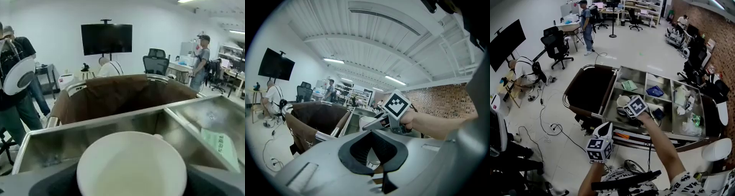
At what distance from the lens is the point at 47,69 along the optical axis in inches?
97.21

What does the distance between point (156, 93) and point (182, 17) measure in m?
3.912

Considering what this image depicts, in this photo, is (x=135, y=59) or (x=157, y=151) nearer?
(x=157, y=151)

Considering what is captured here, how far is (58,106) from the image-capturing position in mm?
245

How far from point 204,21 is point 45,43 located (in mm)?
5155

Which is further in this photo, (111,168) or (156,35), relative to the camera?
(156,35)

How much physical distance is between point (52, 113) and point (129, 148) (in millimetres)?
208

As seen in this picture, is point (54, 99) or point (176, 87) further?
point (54, 99)

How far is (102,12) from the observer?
95.77 inches

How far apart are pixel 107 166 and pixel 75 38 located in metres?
3.199

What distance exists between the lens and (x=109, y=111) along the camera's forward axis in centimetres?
50.6

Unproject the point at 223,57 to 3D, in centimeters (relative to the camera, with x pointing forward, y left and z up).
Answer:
(342.0, -418.1, 187.5)

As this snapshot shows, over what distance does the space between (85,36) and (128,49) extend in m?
1.125

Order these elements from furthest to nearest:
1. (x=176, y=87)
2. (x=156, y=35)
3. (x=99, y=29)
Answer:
(x=156, y=35) → (x=99, y=29) → (x=176, y=87)

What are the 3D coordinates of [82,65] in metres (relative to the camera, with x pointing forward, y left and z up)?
(2.903, 1.099, 0.910)

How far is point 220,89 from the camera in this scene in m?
2.964

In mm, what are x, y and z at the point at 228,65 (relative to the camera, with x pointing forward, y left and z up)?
(2830, -3713, 1276)

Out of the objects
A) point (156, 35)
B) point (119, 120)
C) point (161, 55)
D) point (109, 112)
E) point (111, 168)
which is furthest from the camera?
point (156, 35)

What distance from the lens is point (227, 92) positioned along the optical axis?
2880 millimetres

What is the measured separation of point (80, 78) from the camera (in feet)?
9.885

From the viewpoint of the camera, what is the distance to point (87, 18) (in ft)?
7.979

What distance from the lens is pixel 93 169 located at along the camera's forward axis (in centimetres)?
6.8
